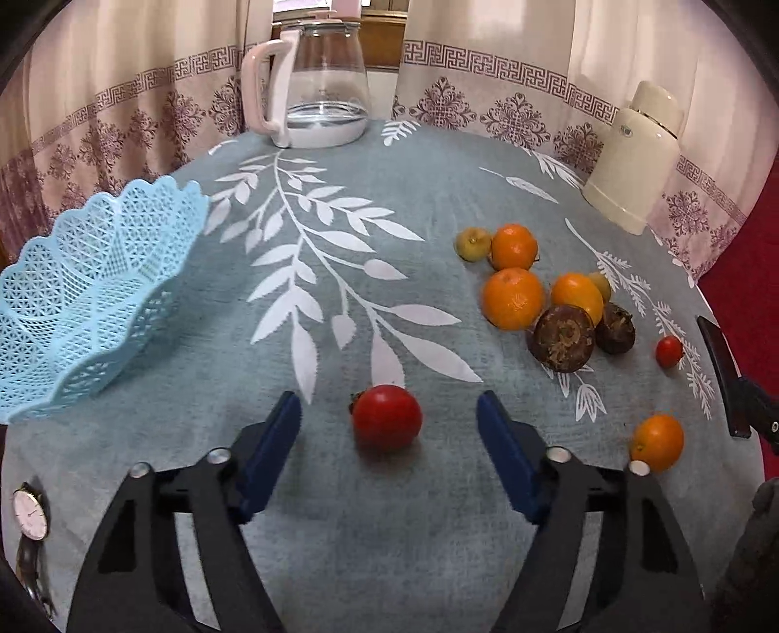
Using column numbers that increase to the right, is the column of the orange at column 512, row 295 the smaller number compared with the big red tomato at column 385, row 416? no
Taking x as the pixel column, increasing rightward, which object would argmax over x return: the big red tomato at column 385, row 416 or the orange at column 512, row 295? the orange
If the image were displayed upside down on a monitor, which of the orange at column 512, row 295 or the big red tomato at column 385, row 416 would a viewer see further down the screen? the orange
